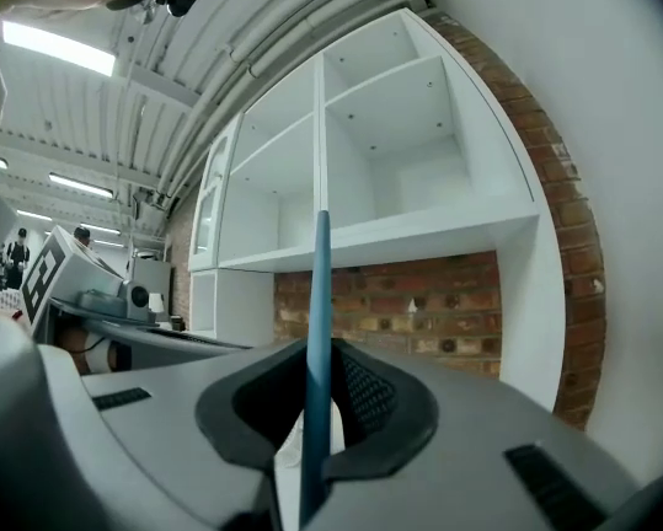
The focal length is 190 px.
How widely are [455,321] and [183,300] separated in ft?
7.862

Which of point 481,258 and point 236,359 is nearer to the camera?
point 236,359

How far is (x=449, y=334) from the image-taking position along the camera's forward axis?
16.93 inches

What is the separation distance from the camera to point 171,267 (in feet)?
7.681

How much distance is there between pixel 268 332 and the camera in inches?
25.98

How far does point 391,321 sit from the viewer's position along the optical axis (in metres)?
0.523

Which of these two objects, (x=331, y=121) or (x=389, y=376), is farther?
(x=331, y=121)

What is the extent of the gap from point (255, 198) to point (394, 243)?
582 millimetres

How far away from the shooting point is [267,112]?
0.592 meters

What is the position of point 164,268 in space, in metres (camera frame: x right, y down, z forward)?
(-2.319, 0.088, 2.063)

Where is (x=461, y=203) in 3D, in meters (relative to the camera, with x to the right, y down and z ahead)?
(0.151, -0.069, 0.183)

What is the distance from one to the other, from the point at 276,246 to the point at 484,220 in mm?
672

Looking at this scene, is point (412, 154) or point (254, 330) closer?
point (412, 154)

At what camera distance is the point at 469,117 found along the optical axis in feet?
0.744

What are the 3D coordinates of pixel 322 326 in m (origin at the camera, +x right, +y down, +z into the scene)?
(-0.005, 0.033, 0.099)

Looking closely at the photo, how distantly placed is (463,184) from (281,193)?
63.2 centimetres

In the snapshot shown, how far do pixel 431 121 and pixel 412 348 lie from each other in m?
0.595

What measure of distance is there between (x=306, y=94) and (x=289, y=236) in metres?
0.555

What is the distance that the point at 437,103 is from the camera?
292 mm

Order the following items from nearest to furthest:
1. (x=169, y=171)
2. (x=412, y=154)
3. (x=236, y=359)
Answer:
(x=236, y=359) < (x=412, y=154) < (x=169, y=171)

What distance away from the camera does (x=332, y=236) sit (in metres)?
0.285

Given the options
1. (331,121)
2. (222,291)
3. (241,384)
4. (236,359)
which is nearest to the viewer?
(241,384)

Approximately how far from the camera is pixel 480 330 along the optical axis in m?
0.388
